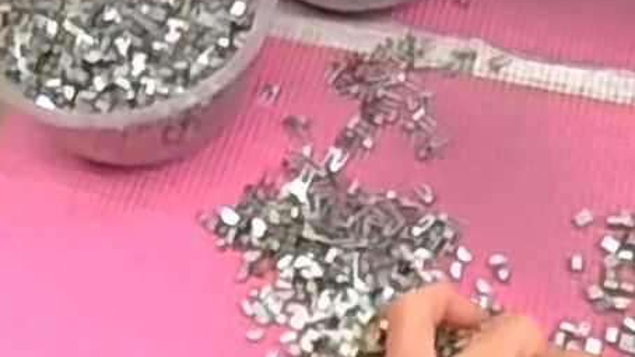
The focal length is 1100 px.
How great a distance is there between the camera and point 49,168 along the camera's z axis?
45.6cm

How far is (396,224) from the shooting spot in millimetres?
425

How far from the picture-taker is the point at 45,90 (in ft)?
1.355

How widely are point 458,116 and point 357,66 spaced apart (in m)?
0.049

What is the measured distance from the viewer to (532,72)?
46.8cm

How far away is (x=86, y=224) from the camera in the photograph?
1.450ft

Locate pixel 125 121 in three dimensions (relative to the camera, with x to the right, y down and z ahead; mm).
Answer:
(-71, -21, 411)

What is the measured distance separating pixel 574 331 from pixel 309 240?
103mm

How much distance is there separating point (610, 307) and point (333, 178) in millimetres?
118

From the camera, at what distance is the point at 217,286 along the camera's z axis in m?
0.420

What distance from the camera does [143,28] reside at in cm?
42.4

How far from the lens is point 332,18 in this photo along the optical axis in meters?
0.490

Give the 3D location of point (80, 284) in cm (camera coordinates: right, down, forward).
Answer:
(-8.9, 4.0, 42.6)

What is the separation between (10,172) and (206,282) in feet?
0.325

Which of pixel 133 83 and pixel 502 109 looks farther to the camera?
pixel 502 109

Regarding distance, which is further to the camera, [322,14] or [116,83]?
[322,14]

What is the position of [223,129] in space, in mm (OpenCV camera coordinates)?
(-39, -21, 461)

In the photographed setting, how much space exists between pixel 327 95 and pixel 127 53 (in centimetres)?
8.9

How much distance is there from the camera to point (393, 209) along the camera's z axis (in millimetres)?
430
